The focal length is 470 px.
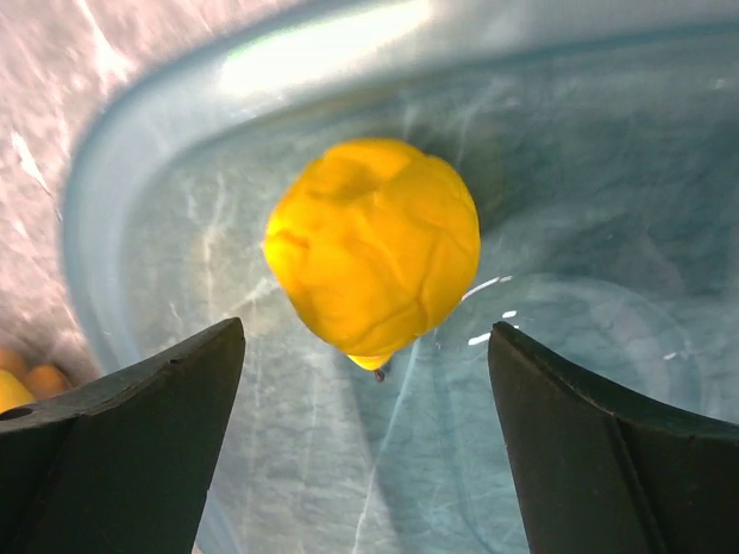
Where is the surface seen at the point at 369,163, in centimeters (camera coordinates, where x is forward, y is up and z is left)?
(13.4, 3.3, 0.0)

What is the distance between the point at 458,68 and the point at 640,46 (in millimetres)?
49

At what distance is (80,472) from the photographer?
7.1cm

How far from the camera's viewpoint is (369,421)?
23.4 cm

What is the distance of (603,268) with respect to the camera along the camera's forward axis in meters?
0.153

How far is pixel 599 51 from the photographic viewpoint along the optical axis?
12.5 centimetres

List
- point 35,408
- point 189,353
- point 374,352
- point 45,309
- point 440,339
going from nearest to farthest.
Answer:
point 35,408, point 189,353, point 374,352, point 440,339, point 45,309

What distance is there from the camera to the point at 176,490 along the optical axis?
10.4cm

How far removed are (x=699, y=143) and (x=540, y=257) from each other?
2.20 inches

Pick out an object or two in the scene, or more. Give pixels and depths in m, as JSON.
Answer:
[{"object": "yellow toy fruit", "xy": [373, 258], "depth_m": 0.120}]

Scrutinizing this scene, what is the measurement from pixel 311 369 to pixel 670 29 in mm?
190

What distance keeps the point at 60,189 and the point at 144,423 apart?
198mm

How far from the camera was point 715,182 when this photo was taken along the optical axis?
0.130 metres

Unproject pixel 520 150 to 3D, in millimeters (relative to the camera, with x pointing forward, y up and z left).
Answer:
(146, 40, -48)

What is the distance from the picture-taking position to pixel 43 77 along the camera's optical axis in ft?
0.672

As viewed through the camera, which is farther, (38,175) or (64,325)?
(64,325)

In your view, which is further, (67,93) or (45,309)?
(45,309)

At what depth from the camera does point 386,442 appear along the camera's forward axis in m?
0.237
